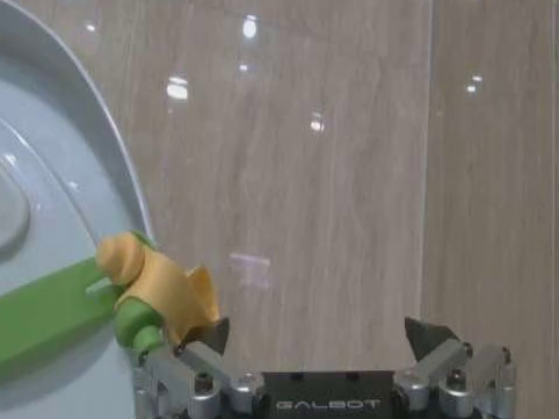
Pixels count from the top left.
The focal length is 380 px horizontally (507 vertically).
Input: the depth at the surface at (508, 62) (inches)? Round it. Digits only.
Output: 19
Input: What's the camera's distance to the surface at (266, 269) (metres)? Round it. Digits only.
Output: 0.55
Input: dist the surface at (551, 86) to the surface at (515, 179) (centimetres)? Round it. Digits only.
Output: 9
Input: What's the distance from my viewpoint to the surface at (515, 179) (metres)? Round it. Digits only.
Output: 0.46
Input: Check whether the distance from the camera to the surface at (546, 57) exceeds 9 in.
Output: Yes.
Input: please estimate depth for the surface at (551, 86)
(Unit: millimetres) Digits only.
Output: 414
